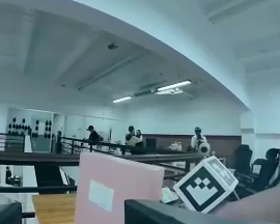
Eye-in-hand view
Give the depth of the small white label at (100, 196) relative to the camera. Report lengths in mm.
It's about 330 mm away.
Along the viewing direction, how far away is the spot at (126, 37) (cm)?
Approximately 157.5 cm.
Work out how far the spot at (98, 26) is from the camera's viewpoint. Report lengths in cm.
It's about 134.6 cm away.
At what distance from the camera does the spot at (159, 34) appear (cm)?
About 168.0 cm from the camera.
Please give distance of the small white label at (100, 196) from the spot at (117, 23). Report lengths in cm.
142.3 cm
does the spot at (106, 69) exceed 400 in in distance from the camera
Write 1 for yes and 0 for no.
0
